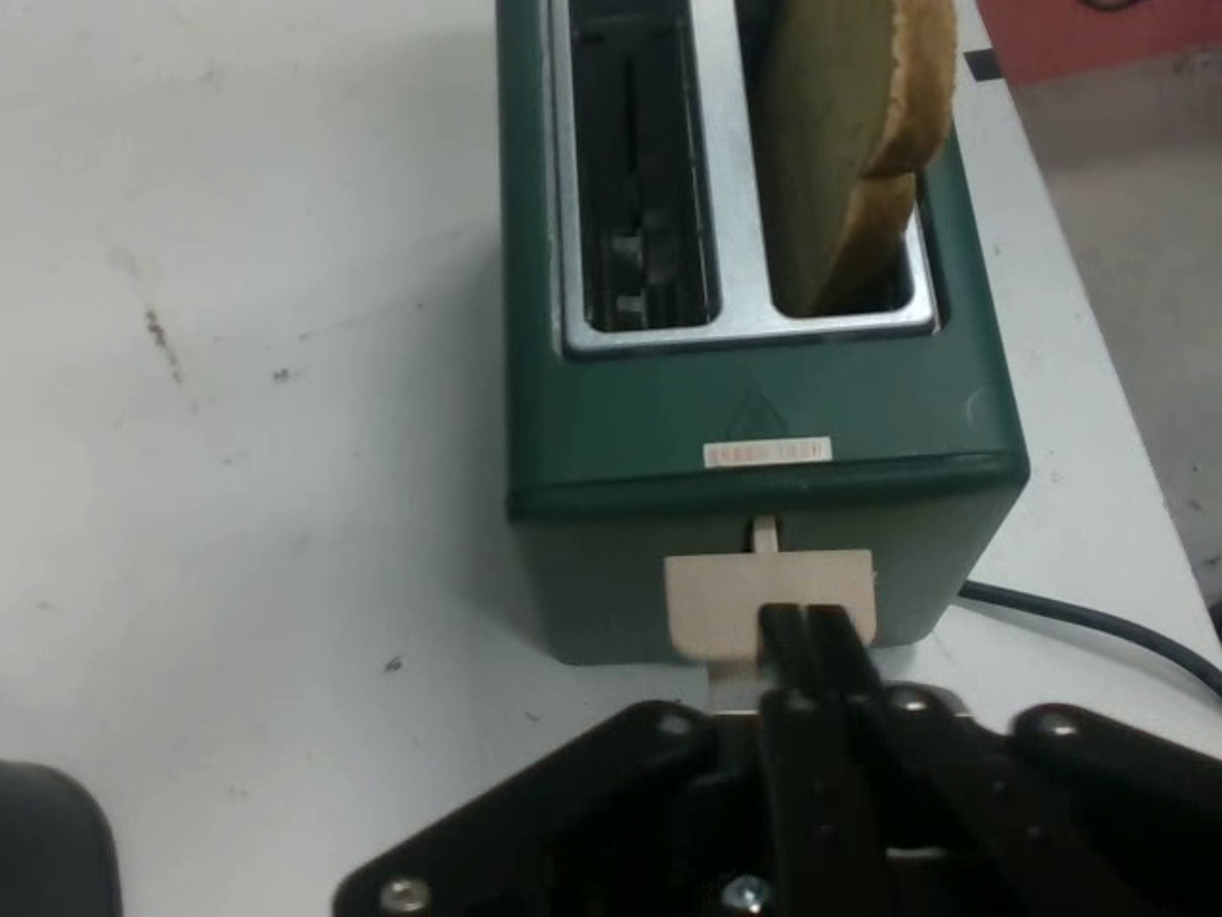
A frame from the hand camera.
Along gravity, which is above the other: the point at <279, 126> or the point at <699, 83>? point at <699, 83>
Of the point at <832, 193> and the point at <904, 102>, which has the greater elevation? point at <904, 102>
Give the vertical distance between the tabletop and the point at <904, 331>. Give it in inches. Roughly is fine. 6
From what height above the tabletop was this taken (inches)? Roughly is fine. 16
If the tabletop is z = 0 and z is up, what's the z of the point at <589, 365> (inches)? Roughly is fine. 6
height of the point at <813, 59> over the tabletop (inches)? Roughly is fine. 6
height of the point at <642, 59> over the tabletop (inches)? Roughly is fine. 5
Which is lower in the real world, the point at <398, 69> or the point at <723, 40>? point at <398, 69>
